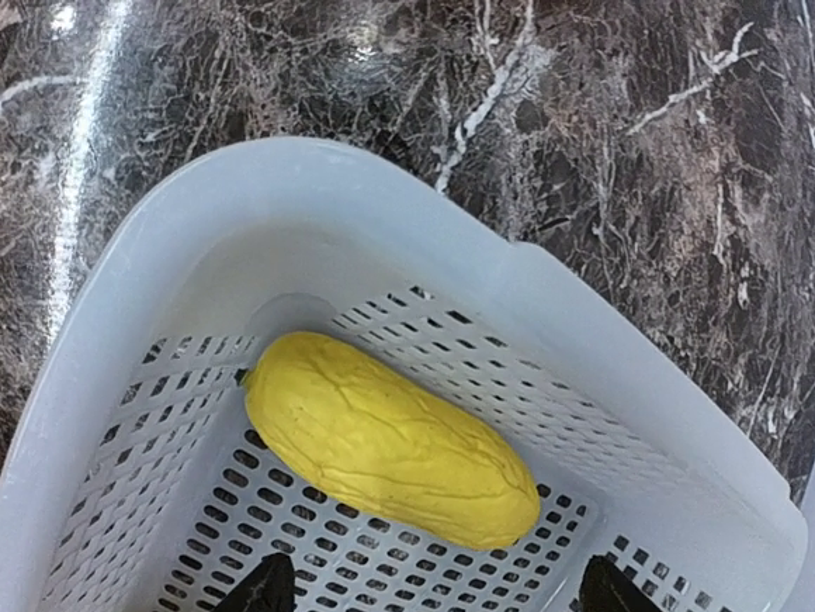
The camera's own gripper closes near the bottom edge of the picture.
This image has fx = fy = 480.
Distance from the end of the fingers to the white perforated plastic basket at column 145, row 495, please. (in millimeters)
98 mm
